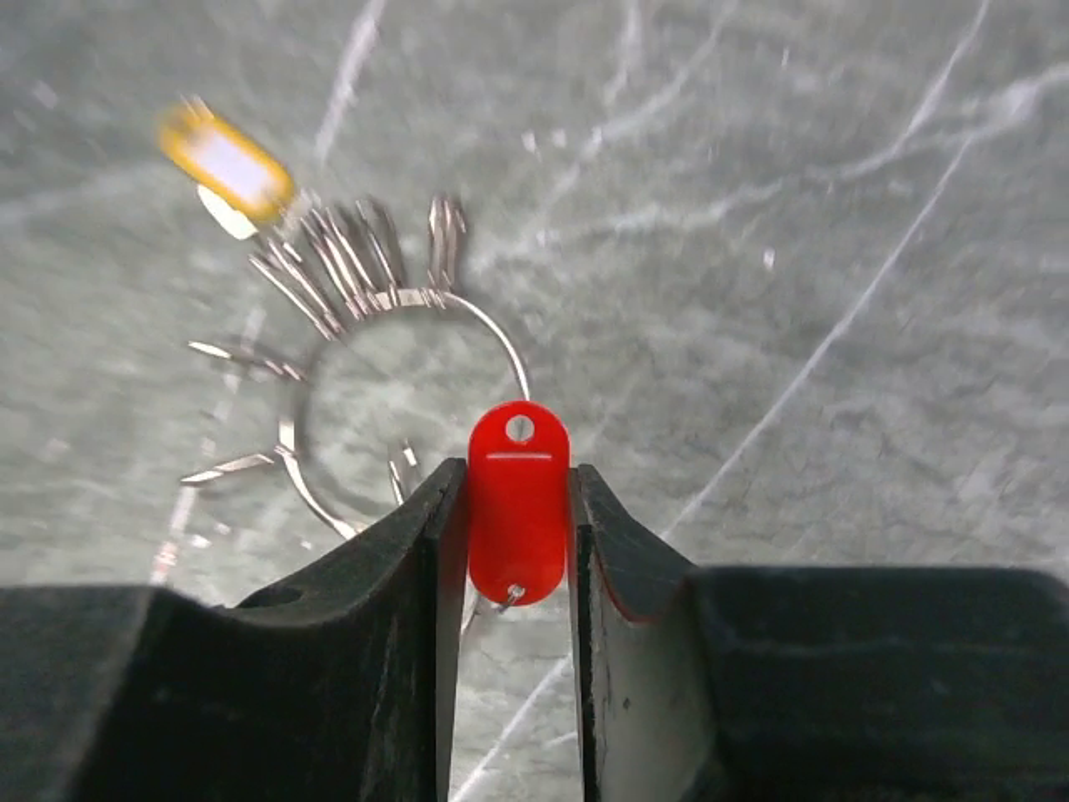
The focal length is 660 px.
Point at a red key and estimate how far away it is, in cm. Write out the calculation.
Pixel: (518, 475)
Opposite edges: (516, 401), (520, 605)
Apparent size = √((520 - 516)² + (605 - 401)²) = 204 px
True size ≈ 4.7 cm
Distance = focal length · true size / apparent size = 660 · 4.7 / 204 = 15.2 cm
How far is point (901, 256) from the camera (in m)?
0.228
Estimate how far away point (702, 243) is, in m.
0.228
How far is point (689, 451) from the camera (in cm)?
22.1
